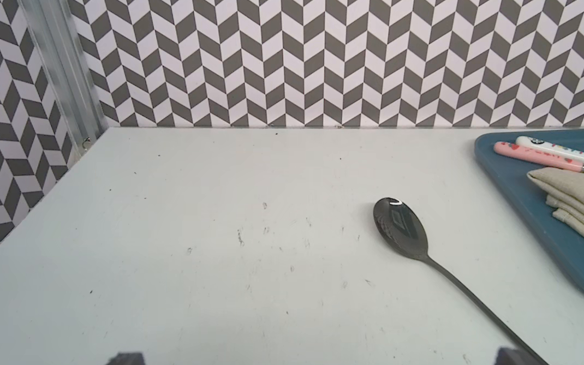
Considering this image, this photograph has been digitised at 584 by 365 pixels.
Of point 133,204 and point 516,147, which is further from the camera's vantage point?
point 516,147

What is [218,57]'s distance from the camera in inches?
16.88

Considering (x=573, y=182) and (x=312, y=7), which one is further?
(x=312, y=7)

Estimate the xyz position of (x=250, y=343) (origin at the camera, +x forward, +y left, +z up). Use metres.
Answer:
(0.233, 0.025, -0.091)

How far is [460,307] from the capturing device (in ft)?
0.822

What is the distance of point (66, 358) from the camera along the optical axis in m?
0.228

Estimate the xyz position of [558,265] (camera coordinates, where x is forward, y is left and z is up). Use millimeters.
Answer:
(272, -194, -55)

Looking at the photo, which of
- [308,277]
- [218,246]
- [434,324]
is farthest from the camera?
[218,246]

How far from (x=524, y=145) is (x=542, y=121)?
14.8 centimetres

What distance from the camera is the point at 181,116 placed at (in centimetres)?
47.0

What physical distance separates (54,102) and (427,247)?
43.1 cm

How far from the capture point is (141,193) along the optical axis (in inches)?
13.31

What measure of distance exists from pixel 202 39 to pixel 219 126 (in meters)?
0.108

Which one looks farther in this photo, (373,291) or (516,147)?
(516,147)

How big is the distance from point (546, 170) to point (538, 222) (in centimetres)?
7.1

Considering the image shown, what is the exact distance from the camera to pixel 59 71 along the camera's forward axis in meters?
0.415

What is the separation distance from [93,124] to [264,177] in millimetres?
250

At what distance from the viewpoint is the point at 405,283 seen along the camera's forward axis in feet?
0.864

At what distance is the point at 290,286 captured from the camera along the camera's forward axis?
10.37 inches

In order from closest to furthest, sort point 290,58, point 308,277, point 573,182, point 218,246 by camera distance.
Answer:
point 308,277, point 218,246, point 573,182, point 290,58

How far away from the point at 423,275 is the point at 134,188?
258 millimetres

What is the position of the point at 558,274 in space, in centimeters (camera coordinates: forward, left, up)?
(26.7, -18.9, -6.0)

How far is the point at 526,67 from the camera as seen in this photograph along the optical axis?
1.440 ft
